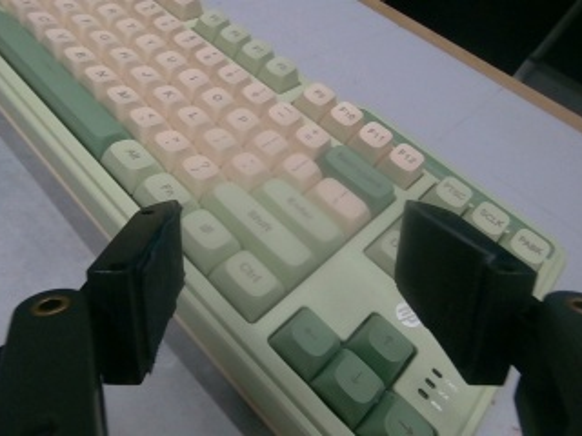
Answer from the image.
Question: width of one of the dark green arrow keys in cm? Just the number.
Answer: 1.5

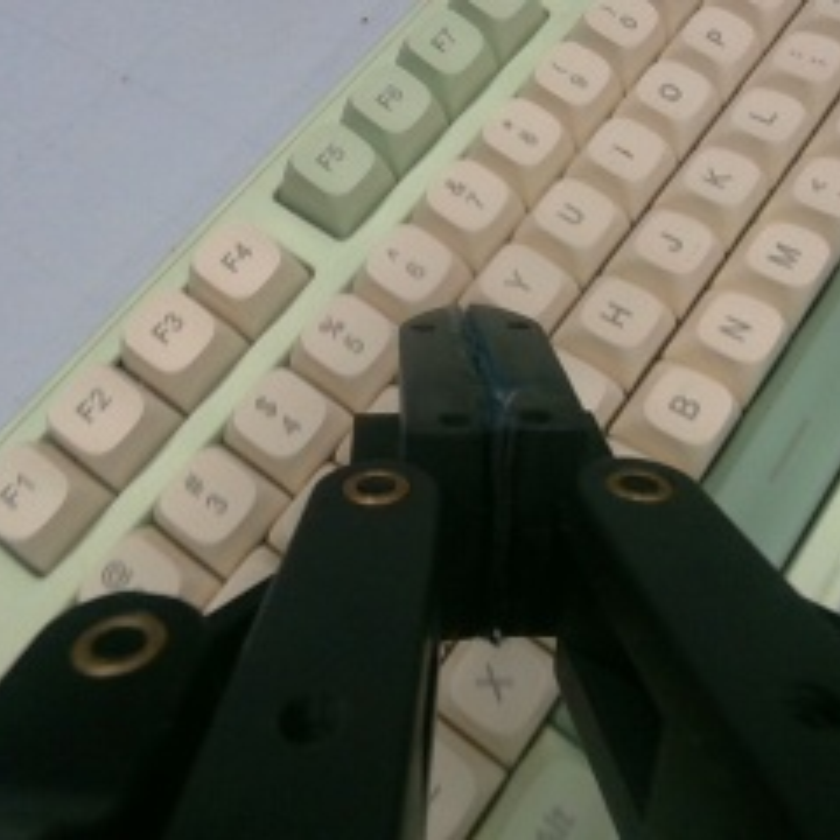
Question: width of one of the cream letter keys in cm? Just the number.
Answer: 1.5

